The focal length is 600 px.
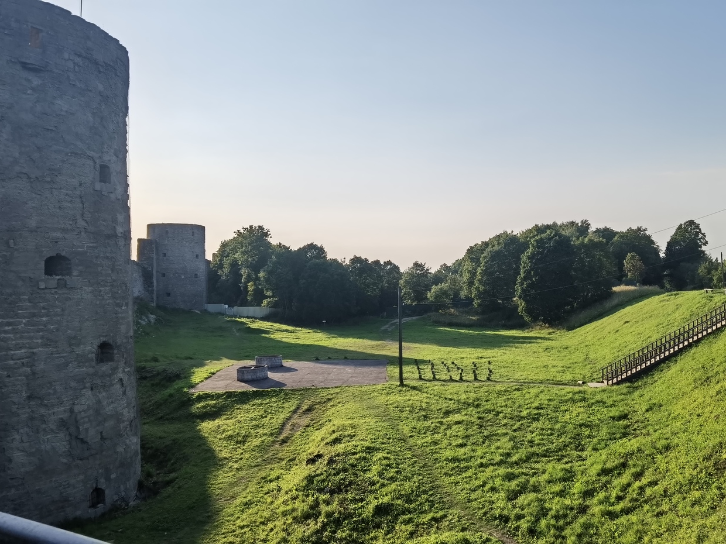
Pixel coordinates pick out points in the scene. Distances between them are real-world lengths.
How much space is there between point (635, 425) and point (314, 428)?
1017 cm

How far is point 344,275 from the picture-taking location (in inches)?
2421

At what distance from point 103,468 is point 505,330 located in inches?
1683

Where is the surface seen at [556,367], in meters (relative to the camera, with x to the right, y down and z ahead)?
(9.01, 4.42, 26.75)

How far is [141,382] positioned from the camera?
2931 cm

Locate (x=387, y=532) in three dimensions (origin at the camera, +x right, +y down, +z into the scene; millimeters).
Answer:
(600, 5938, 13632)

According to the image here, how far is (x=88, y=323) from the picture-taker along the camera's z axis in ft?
49.2

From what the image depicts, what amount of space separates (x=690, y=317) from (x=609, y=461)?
1572 cm

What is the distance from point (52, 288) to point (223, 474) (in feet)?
23.4

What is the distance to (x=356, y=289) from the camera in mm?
63017

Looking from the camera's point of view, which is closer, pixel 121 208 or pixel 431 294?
pixel 121 208

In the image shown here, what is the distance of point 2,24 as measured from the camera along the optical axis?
44.4 ft

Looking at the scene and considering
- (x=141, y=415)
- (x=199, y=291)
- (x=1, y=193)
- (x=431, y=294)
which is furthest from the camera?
(x=431, y=294)

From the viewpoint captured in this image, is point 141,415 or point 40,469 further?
point 141,415

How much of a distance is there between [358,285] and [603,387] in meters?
44.3

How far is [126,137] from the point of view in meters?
16.6

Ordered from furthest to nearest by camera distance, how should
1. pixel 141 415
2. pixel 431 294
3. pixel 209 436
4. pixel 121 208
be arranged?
pixel 431 294, pixel 141 415, pixel 209 436, pixel 121 208

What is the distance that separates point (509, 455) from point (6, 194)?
1347cm

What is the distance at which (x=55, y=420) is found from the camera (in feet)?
46.8

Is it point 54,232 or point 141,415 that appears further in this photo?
point 141,415

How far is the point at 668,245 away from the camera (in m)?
63.0

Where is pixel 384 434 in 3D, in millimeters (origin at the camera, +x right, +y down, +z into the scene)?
(728, 4933, 18144)

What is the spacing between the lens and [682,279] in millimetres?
58557
